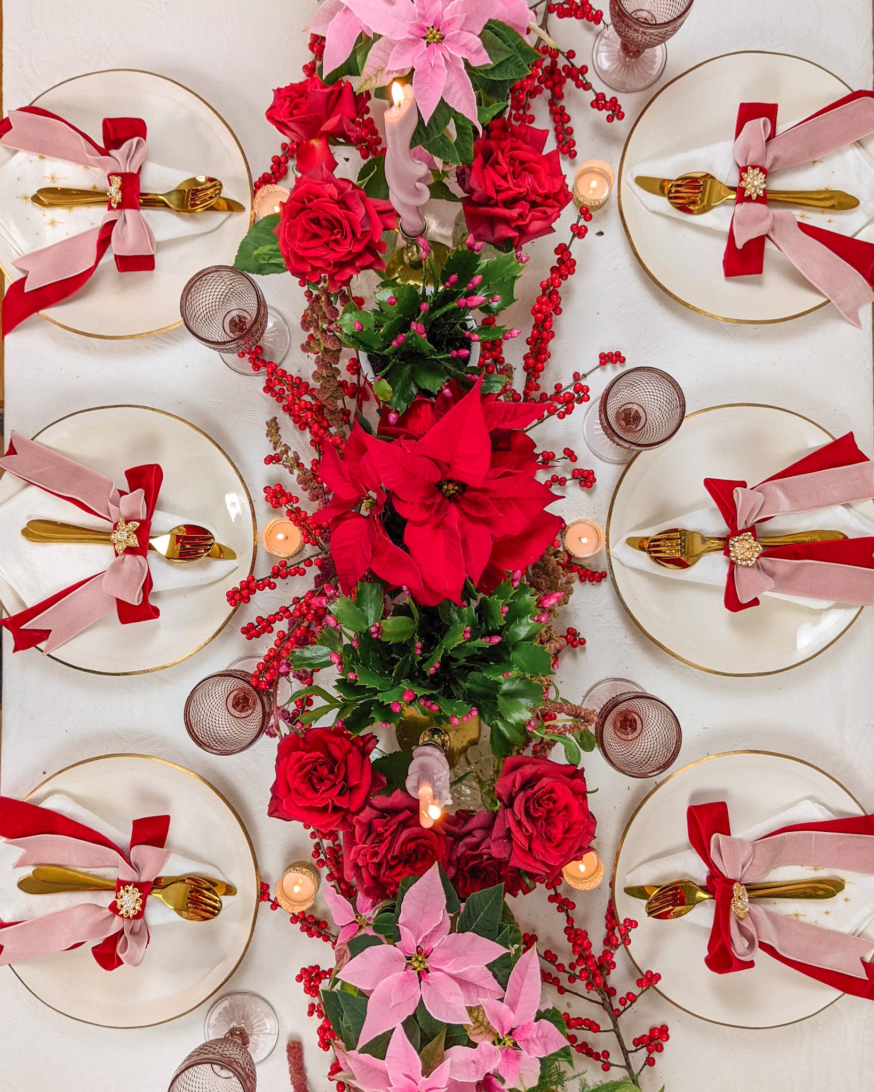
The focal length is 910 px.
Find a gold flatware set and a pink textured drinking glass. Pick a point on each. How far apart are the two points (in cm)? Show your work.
Gold flatware set: pixel (716, 192), depth ≈ 89.2 cm
Pink textured drinking glass: pixel (233, 316), depth ≈ 89.5 cm
Difference in the image plane ≈ 48.7 cm
Depth difference = 89.5 - 89.2 = 0.3 cm
Distance = sqrt(difference in the image plane^2 + depth difference^2) = sqrt(48.7^2 + 0.3^2) = 48.7 cm
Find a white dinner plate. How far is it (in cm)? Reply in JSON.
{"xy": [169, 945], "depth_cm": 90.3}
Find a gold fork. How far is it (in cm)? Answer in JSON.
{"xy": [699, 545], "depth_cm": 88.9}
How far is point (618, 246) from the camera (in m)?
0.930
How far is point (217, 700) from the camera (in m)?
0.877
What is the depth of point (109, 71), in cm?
89.7
